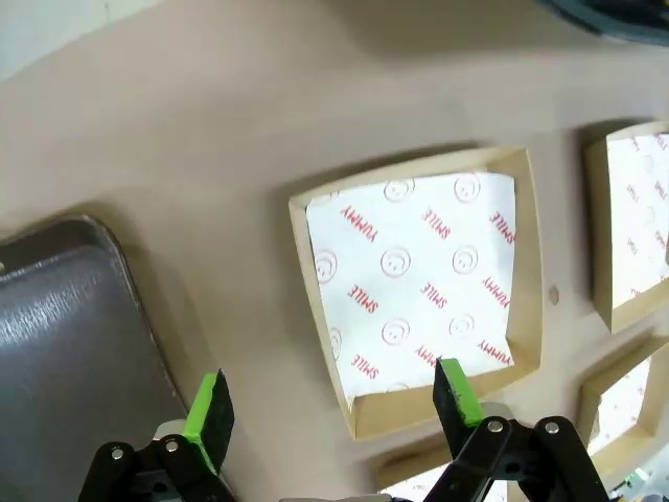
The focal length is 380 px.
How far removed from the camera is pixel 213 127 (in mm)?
187

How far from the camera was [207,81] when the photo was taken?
181 mm

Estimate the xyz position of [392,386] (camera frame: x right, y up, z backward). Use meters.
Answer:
(0.038, -0.085, -0.234)

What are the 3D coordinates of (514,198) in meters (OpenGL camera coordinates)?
(0.115, 0.037, -0.220)

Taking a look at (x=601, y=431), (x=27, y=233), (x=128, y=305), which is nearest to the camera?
(x=27, y=233)

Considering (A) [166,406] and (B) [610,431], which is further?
(B) [610,431]

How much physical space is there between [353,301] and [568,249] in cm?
16.0

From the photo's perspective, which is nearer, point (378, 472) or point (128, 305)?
point (128, 305)

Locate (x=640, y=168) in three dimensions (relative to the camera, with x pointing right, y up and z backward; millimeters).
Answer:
(251, 71, -231)

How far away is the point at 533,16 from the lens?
0.640 ft

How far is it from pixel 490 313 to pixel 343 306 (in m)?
0.100

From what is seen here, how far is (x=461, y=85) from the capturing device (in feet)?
0.656

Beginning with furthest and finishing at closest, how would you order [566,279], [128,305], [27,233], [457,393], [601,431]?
1. [601,431]
2. [566,279]
3. [128,305]
4. [27,233]
5. [457,393]

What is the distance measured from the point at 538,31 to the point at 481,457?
255 millimetres

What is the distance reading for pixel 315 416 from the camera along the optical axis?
9.16 inches

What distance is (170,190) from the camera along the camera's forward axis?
7.52 inches

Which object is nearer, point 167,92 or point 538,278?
point 167,92

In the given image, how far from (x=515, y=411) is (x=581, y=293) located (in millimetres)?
106

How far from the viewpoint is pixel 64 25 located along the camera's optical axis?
0.157m

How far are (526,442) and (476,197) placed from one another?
15.8 cm

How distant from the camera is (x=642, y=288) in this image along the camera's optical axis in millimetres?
256

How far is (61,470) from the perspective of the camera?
0.214 m

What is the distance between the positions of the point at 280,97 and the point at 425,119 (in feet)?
0.270
